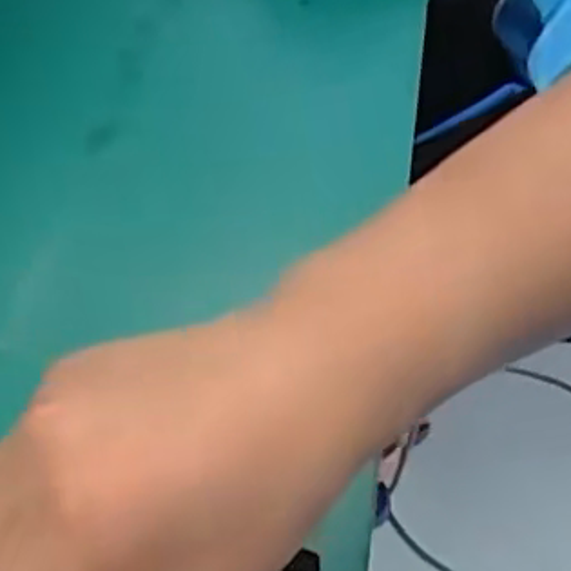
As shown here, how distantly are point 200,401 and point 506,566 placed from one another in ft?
3.129

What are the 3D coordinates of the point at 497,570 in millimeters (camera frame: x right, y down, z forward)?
(230, 312, 1114)

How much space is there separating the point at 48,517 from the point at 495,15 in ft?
2.537

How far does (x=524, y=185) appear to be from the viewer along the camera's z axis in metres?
0.288

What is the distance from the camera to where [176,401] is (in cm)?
24.1

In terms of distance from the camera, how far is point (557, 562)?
1.114 m

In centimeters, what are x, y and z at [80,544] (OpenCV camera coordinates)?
(-4.8, 6.1, 23.1)

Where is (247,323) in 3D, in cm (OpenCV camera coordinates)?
(-1.0, 1.0, 26.1)

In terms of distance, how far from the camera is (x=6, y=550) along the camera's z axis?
0.239 metres

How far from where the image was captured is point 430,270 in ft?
0.871

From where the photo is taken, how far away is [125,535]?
232 mm

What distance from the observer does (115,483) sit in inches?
9.12

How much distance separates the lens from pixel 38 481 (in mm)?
231

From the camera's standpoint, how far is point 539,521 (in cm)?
109.6

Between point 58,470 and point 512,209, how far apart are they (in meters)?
0.140
